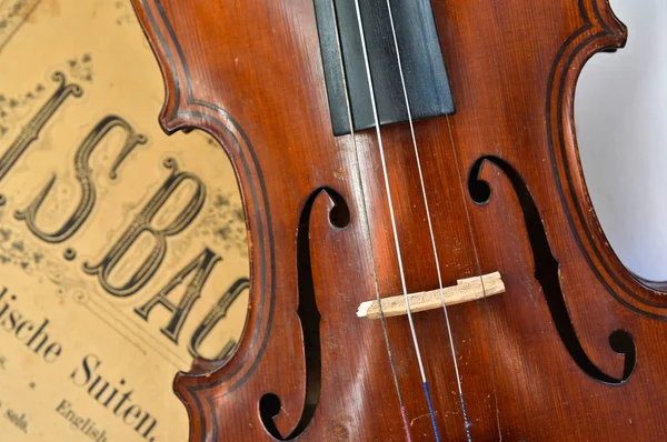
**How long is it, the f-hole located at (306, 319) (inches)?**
Probably 2.9 in.

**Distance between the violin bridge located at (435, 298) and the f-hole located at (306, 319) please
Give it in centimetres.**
Roughly 3.9 cm in a straight line.

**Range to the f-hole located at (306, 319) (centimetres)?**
It's 28.7 cm away.

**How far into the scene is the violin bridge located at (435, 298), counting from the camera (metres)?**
The violin bridge located at (435, 298) sits about 0.273 m away.

